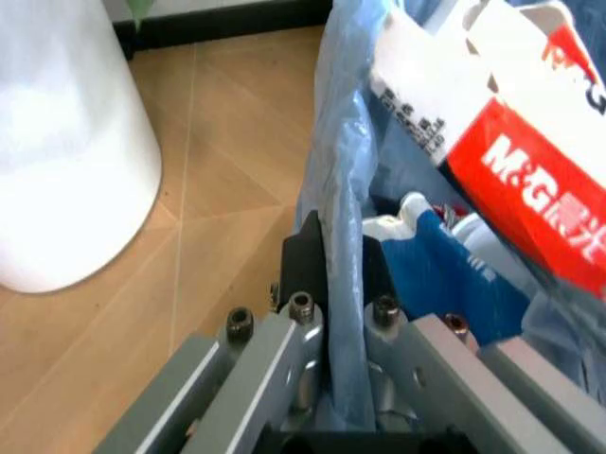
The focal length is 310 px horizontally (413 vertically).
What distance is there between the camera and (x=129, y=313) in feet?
1.65

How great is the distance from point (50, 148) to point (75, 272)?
0.19 meters

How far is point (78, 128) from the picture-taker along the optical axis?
1.325 ft

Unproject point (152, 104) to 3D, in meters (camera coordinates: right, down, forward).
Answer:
(-0.350, -0.217, 0.720)

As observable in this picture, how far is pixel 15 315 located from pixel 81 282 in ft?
0.34

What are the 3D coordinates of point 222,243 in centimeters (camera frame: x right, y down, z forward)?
(-14.1, 2.2, 55.3)

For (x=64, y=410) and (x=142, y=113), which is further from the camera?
(x=142, y=113)

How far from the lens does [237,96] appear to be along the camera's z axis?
72.0 centimetres

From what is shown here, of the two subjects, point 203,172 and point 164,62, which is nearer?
point 203,172

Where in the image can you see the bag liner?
(336, 236)

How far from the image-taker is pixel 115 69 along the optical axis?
0.46 meters

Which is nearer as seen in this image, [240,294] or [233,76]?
[240,294]

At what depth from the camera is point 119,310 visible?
505mm

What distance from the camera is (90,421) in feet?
1.42

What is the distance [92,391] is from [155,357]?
94 millimetres

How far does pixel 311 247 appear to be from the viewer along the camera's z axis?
11.7cm

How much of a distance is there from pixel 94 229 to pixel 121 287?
87 millimetres

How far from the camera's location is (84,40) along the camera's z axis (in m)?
0.39
